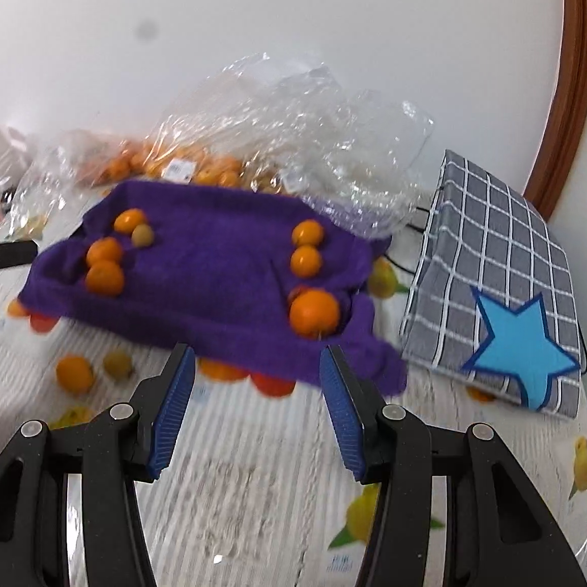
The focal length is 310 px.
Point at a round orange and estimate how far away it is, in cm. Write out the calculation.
Position in the image: (306, 259)
Opposite edges: (306, 245), (306, 278)
Apparent size = 278 - 245 = 33 px
Physical size ~ 3.3 cm
Depth = focal length * physical size / apparent size = 310 * 3.3 / 33 = 31.0 cm
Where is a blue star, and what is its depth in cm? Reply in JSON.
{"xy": [518, 349], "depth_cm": 22.6}
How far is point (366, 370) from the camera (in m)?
0.22
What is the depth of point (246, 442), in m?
0.21
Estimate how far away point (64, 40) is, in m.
0.41
